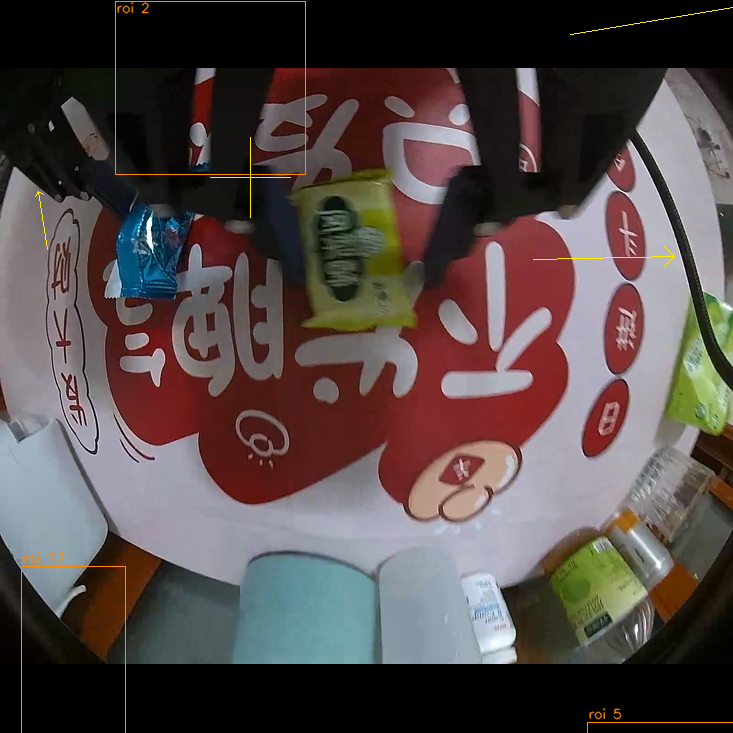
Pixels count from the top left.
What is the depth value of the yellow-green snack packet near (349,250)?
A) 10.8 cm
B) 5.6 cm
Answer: A)
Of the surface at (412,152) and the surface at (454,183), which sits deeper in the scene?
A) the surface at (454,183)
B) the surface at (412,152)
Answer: B)
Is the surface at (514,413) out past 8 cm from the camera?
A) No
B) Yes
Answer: B)
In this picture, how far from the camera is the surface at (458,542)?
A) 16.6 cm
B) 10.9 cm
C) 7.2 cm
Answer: A)
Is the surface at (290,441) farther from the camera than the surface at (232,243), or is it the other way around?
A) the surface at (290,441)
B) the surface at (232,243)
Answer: A)
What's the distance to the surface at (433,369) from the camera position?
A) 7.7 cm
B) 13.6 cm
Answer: B)
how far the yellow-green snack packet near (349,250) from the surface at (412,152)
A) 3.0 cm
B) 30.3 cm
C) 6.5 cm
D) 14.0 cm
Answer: C)
